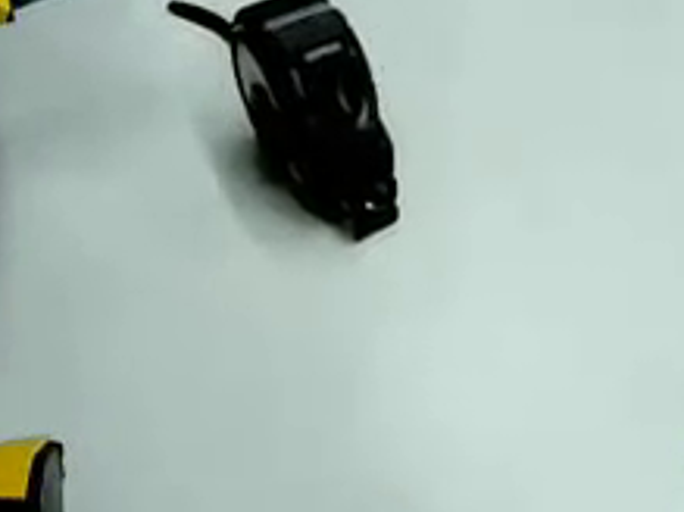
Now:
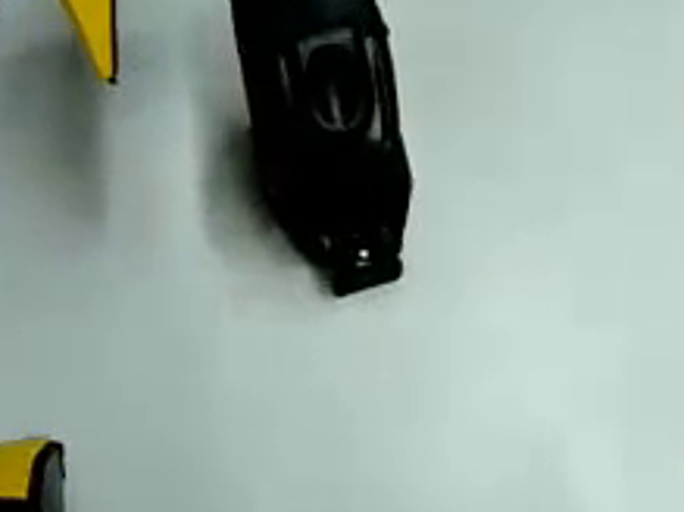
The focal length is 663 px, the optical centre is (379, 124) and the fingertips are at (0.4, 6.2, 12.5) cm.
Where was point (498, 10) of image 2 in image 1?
[411, 22]
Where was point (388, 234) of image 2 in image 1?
[385, 188]
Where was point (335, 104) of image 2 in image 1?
[341, 96]
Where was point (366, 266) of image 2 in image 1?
[375, 212]
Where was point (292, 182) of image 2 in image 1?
[313, 159]
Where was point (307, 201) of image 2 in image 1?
[326, 171]
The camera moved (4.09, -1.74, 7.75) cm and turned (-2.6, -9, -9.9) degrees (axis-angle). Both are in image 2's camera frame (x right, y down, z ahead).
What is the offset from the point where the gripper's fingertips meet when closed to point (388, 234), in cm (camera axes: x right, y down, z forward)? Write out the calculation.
In image 1: (385, 188)
Lens distortion: small
Corrected for the turn = (385, 188) rotated by (2.6, 9, 9.9) degrees = (481, 168)
Parallax in x = 481 - 388 = 93 px
Pixels from centre = 481 - 379 = 102 px
Depth = (focal length * move right - pixels from centre * move ahead) / parallax = (663 * 4.09 - 102 * 7.75) / 93 = (2711.67 - 790.5) / 93 = 1921.17 / 93 = 20.7 cm
Right of the camera = (x - centre x) * depth / focal length = (388 - 379) * 20.7 / 663 = 0.3 cm
Down from the camera = (y - centre y) * depth / focal length = (234 - 124) * 20.7 / 663 = 3.4 cm
Offset = (right, down, depth) - fingertips = (0.3, 3.4, 20.7) - (0.4, 6.2, 12.5) = (-0.1, -2.8, 8.2) cm
If I closed now, would that point be between the fingertips? no
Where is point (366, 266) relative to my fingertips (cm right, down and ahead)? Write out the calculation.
In image 1: (375, 212)
Lens distortion: small
Corrected for the turn = (375, 212) rotated by (2.6, 9, 9.9) degrees = (467, 189)
Parallax in x = 467 - 366 = 101 px
Pixels from centre = 467 - 379 = 88 px
Depth = (focal length * move right - pixels from centre * move ahead) / parallax = (663 * 4.09 - 88 * 7.75) / 101 = (2711.67 - 682) / 101 = 2029.67 / 101 = 20.1 cm
Right of the camera = (x - centre x) * depth / focal length = (366 - 379) * 20.1 / 663 = -0.4 cm
Down from the camera = (y - centre y) * depth / focal length = (266 - 124) * 20.1 / 663 = 4.3 cm
Offset = (right, down, depth) - fingertips = (-0.4, 4.3, 20.1) - (0.4, 6.2, 12.5) = (-0.8, -1.9, 7.6) cm
If I closed now, would that point be between the fingertips? no
